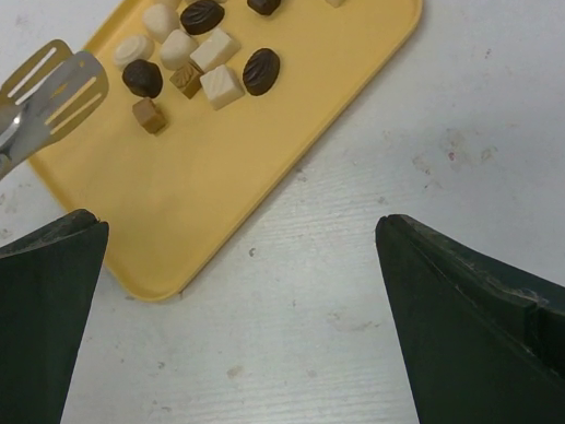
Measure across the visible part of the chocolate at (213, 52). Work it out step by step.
Physical span ≈ 3.4 cm
Edges: (199, 67), (230, 36)
Apparent span = √((230 − 199)² + (67 − 36)²) = 44 px
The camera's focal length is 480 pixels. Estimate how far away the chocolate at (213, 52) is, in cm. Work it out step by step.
Depth = focal length × physical span ÷ apparent span = 480 × 3.4 ÷ 44 = 37.1 cm
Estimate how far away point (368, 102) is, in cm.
33.4
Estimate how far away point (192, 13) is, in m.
0.385
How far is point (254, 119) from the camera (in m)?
0.359
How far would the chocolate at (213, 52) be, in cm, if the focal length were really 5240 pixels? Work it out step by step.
Depth = focal length × physical span ÷ apparent span = 5240 × 3.4 ÷ 44 = 404.9 cm
